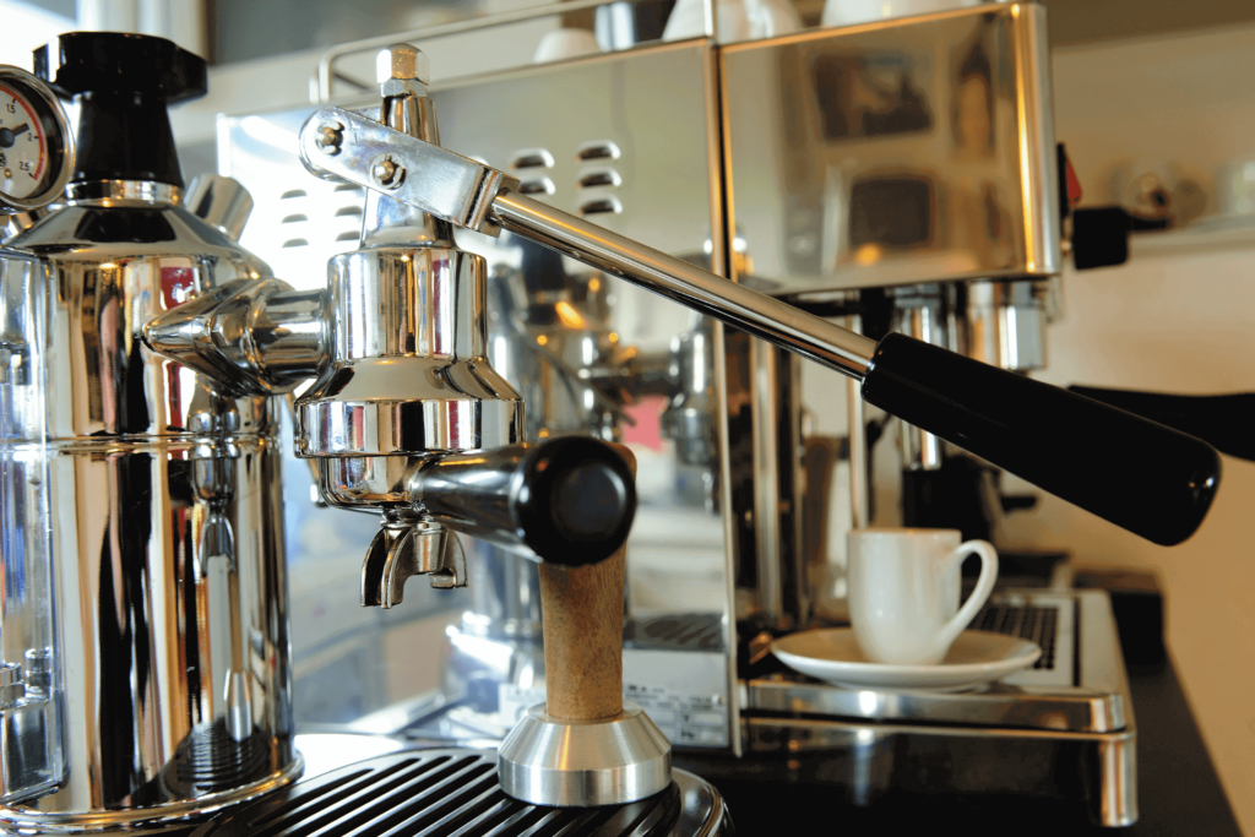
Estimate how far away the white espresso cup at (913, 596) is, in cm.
49.3
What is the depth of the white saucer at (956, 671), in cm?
46.5
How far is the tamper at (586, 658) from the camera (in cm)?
34.4
